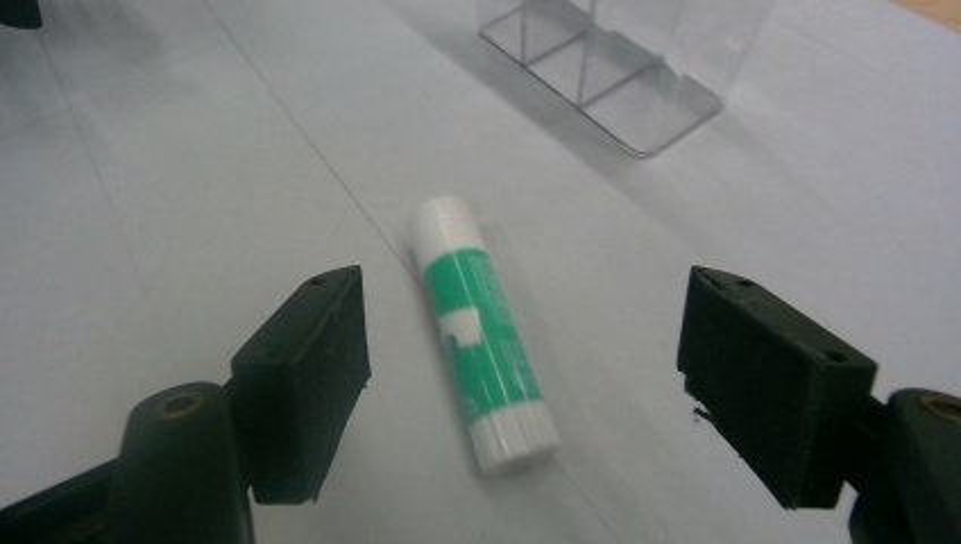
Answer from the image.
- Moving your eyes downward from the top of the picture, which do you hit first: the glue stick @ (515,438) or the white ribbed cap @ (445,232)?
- The white ribbed cap
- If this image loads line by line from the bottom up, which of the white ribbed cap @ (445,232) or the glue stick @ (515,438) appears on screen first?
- The glue stick
